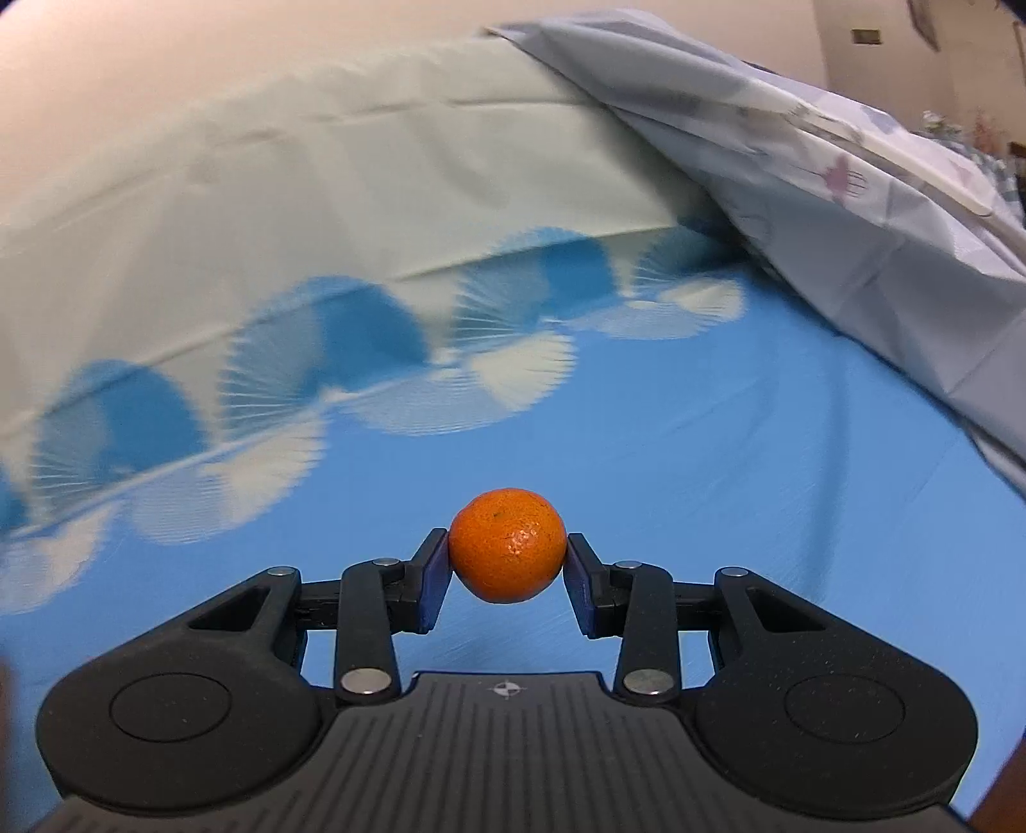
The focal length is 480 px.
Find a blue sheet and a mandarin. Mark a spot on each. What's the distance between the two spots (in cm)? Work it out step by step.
Blue sheet: at (756, 441), depth ≈ 37.5 cm
Mandarin: at (507, 539), depth ≈ 12.4 cm
Offset in the image plane ≈ 21.4 cm
Depth offset = 37.5 - 12.4 = 25.1 cm
Distance = √(offset in the image plane² + depth offset²) = √(21.4² + 25.1²) = 33.0 cm
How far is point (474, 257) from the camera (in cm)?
57.3
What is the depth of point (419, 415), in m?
0.50
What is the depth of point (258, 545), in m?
0.37
